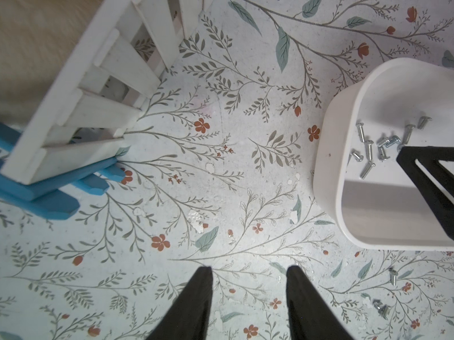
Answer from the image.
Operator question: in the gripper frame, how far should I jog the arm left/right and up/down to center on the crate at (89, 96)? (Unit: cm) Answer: It's 8.3 centimetres left and 7.5 centimetres up.
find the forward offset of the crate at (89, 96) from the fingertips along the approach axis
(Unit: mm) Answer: 41 millimetres forward.
